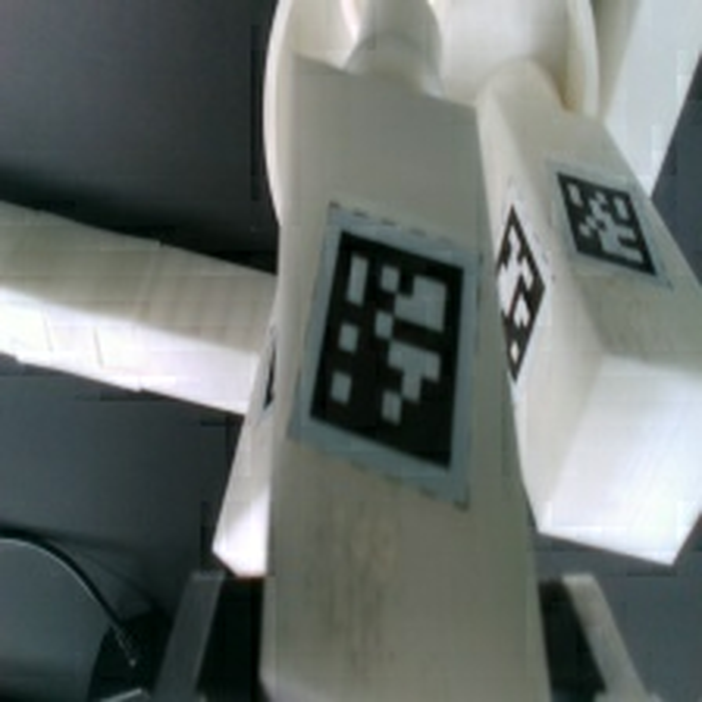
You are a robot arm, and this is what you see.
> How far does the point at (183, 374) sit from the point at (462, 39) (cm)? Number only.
12.8
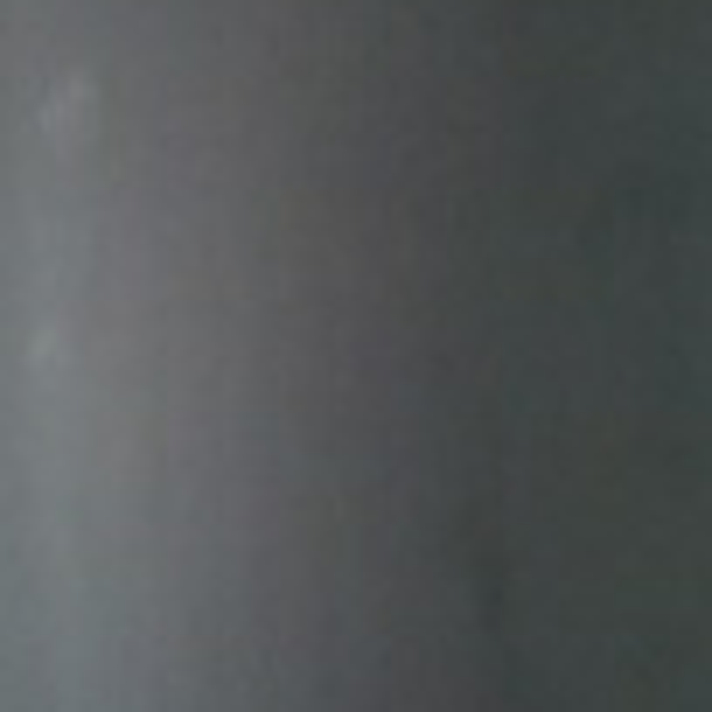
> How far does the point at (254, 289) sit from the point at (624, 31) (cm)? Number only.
5.7
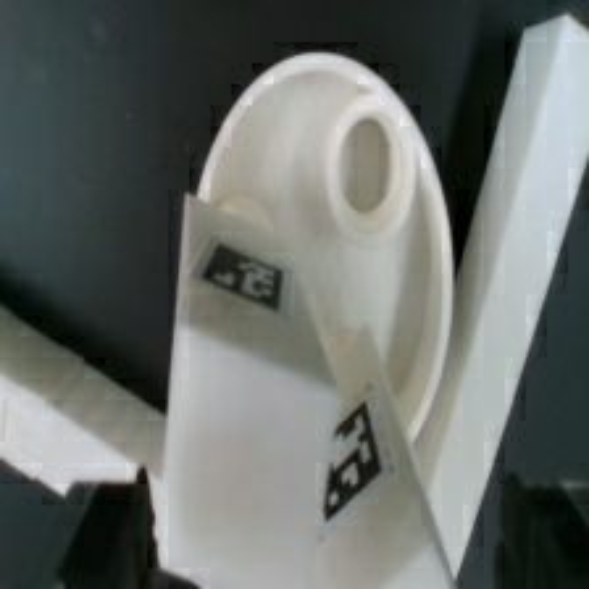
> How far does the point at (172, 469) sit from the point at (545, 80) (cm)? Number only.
14.4
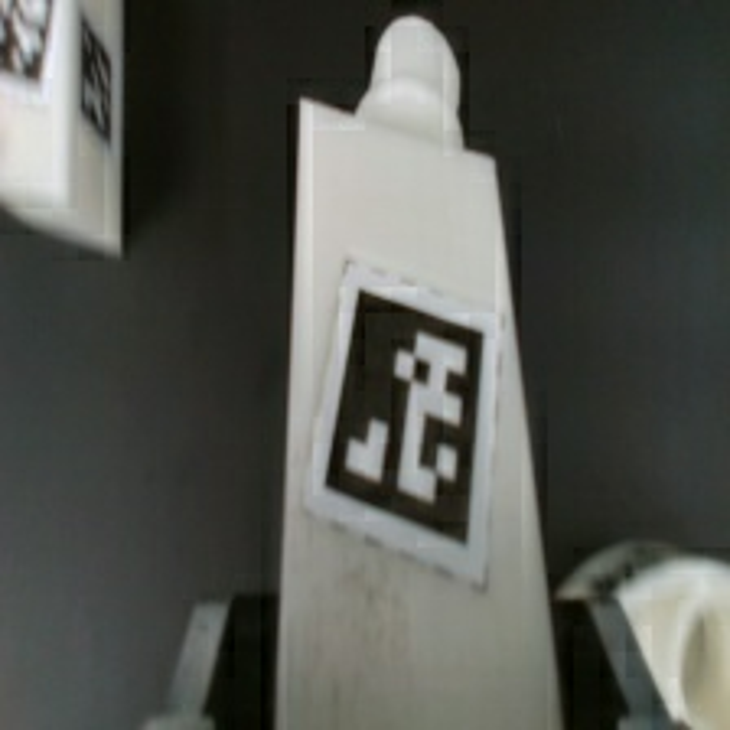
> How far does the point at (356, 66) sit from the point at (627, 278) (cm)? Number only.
11.1
